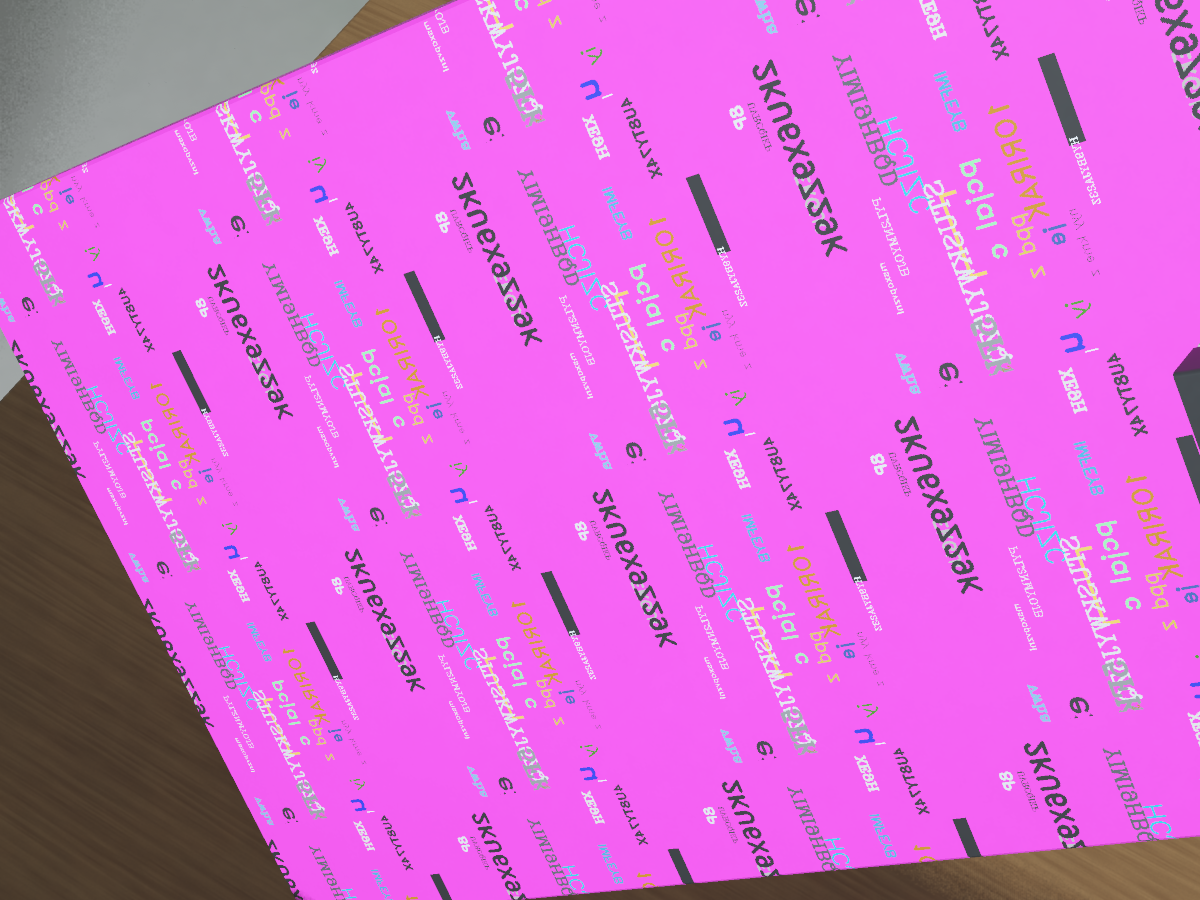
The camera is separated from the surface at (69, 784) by 64.2 centimeters.
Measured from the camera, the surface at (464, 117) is 36.1 centimeters away.
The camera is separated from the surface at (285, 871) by 47.5 centimeters.
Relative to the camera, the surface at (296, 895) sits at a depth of 47.7 centimeters.
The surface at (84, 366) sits 43.4 centimeters from the camera.
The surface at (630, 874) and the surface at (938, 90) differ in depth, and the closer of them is the surface at (938, 90).
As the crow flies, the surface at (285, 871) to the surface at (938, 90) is 26.1 centimeters.
